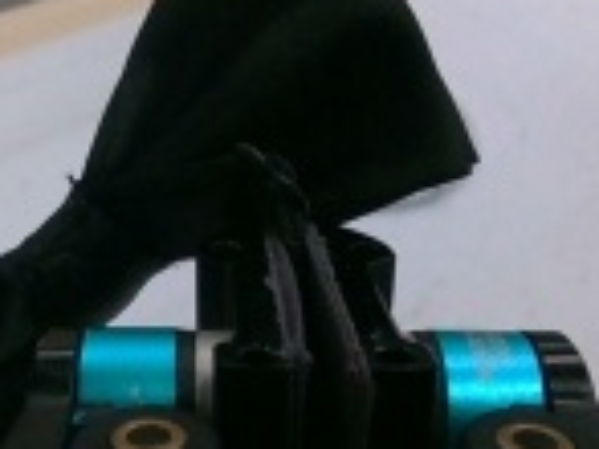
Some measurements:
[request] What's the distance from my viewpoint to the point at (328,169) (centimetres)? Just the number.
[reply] 14.4
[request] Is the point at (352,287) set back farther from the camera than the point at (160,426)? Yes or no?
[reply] Yes
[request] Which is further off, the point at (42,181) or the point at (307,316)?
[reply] point at (42,181)
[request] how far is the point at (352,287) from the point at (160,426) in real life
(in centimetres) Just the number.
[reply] 3.5
